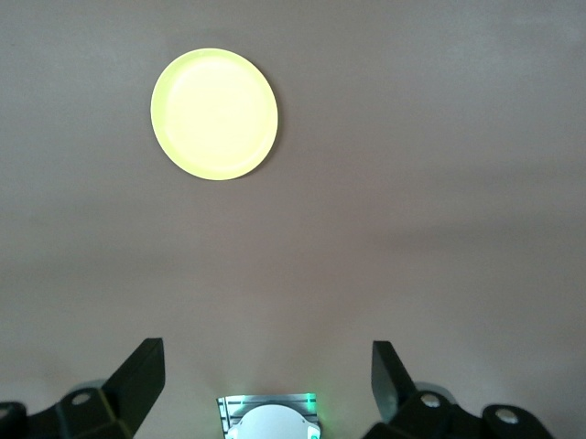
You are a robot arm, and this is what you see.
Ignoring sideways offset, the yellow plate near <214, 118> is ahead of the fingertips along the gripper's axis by 38.8 cm.
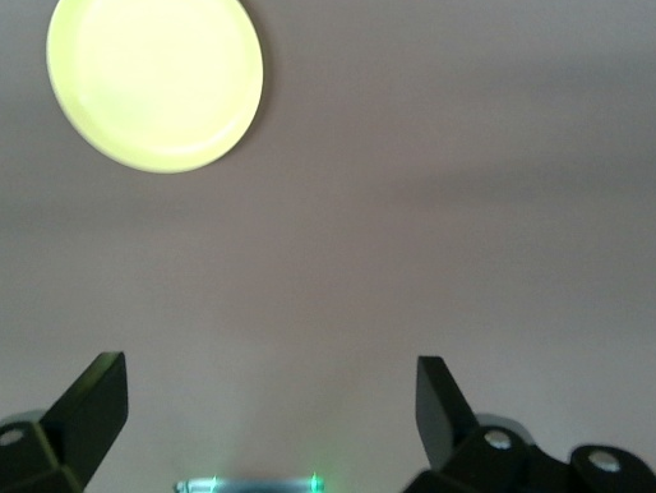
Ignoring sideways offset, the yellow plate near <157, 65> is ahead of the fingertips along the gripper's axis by 29.0 cm.
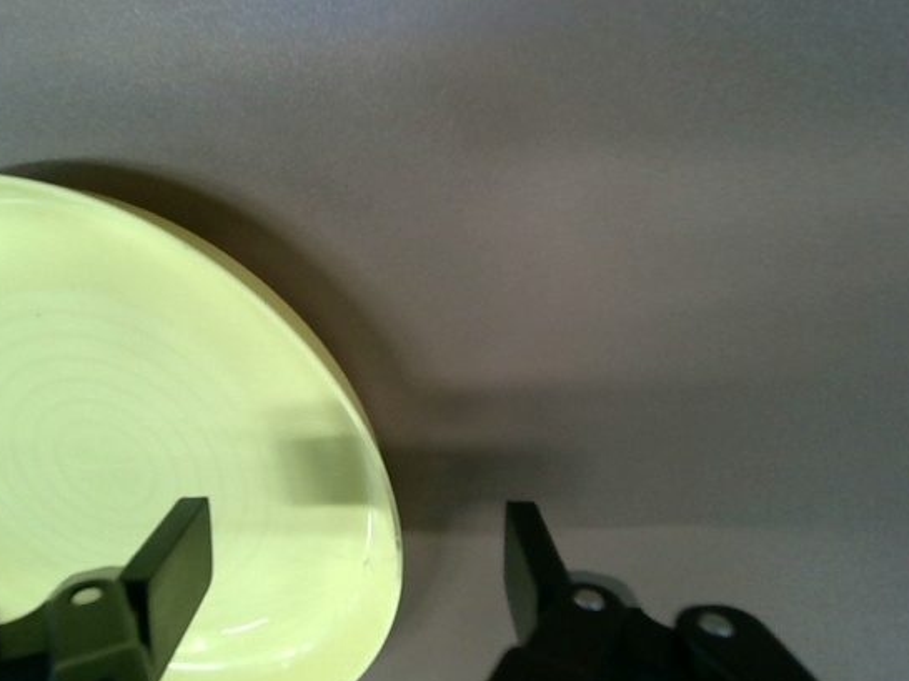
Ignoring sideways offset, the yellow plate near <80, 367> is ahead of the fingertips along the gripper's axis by 1.1 cm.
